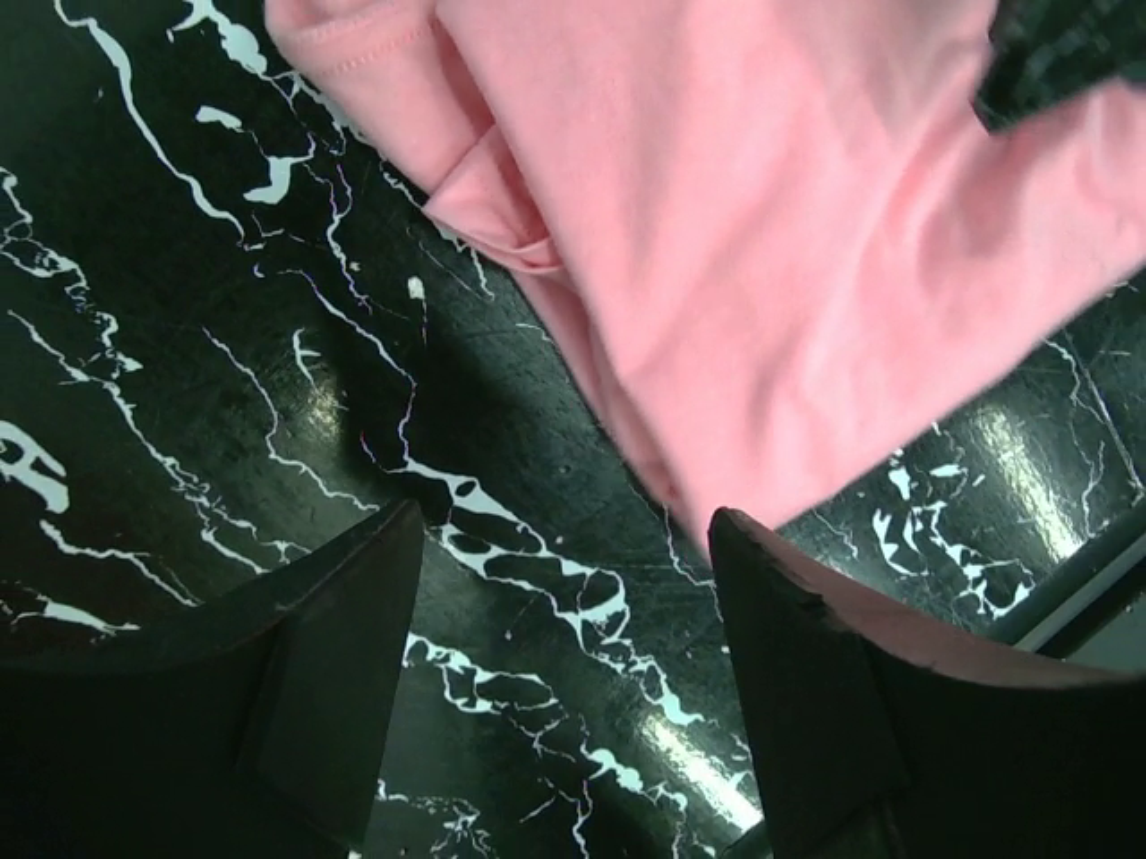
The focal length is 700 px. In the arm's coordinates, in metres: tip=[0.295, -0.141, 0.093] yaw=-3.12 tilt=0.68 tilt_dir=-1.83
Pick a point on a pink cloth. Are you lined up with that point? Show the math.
Pink cloth: at (758, 215)
Spot straight below the gripper: (512, 440)
Error right in the image: about 0.064 m
Error up in the image: about 0.070 m
Image right, in the arm's axes = (cos(yaw), sin(yaw)) = (cos(-3.12), sin(-3.12)) = (-1.000, -0.022)
Image up, in the arm's axes = (-sin(yaw), cos(yaw)) = (0.022, -1.000)
Move = error right * image right + error up * image up = 0.064 * (-1.000, -0.022) + 0.070 * (0.022, -1.000) = (-0.062, -0.071) m
Goal = tip + move = (0.295, -0.141) + (-0.062, -0.071) = (0.233, -0.212) m
Distance to move = sqrt((-0.062)^2 + (-0.071)^2) = 0.094 m
Lined up (within 0.02 m)? 0.094 >= 0.02, so no
